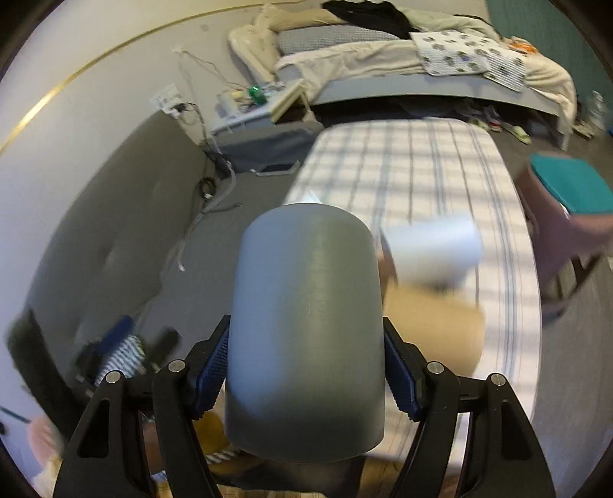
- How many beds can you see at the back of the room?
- There is one bed at the back of the room.
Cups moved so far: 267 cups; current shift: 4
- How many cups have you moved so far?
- I have moved 267 cups so far.
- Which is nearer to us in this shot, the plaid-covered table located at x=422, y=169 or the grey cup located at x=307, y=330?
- It's the grey cup.
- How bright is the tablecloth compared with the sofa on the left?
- Much brighter, with the sofa in dimmer light
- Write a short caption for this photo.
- Gripper holding a grey cylindrical object above a checked tablecloth
